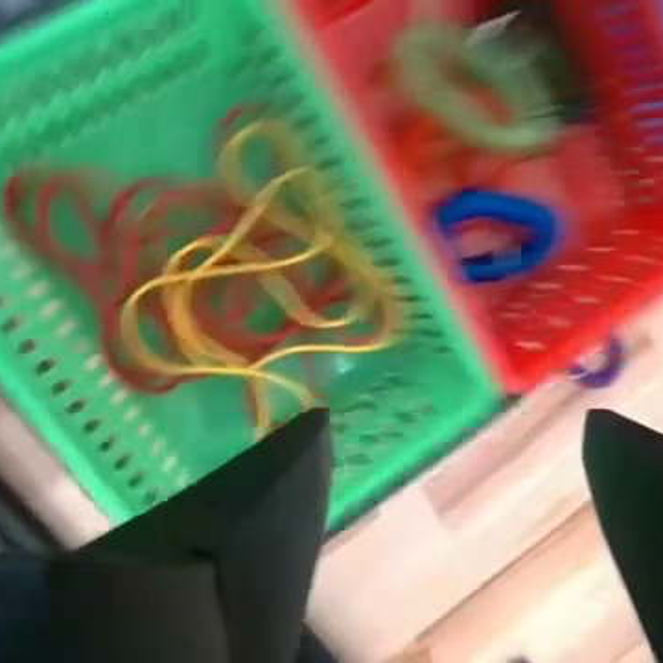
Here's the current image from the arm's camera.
**What's the distance between the gripper's fingertips and the red basket near x=588, y=166?
(A) 17.7 cm
(B) 34.5 cm
(C) 9.0 cm**
A

**To have my jaws aim straight at the green basket near x=54, y=240, which way in my camera view: up or down?
(A) up
(B) down**
A

**Estimate how much forward motion is left before the fingertips draw level with the green basket near x=54, y=240.
(A) 5.8 cm
(B) 15.0 cm
(C) 3.6 cm
(D) 9.4 cm**
D

**how far sideways is the green basket near x=54, y=240 from the tool tip
(A) 12.5 cm to the left
(B) 12.5 cm to the right**
A

